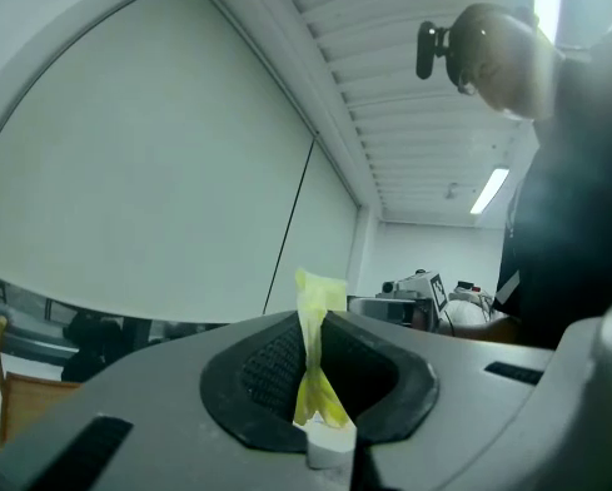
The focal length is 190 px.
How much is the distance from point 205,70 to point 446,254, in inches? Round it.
About 168 in
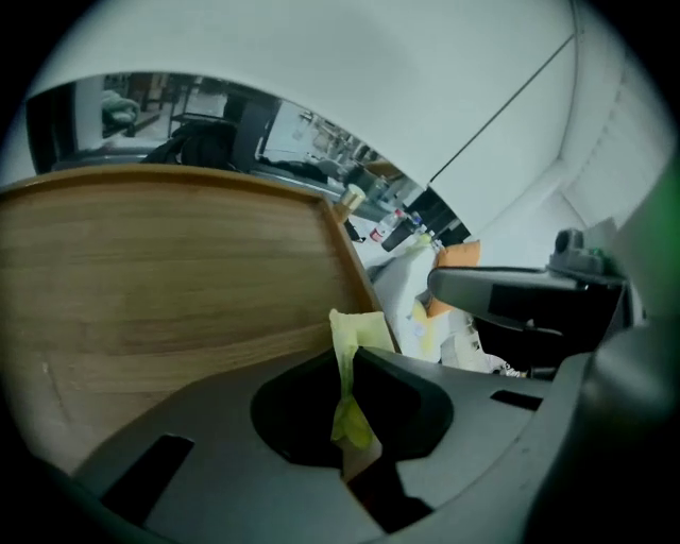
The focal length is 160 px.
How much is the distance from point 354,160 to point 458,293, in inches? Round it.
About 50 in
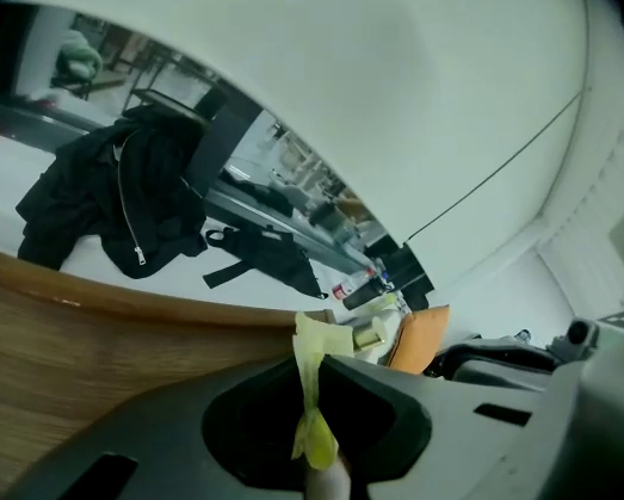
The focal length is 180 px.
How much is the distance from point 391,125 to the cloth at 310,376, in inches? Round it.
About 21 in
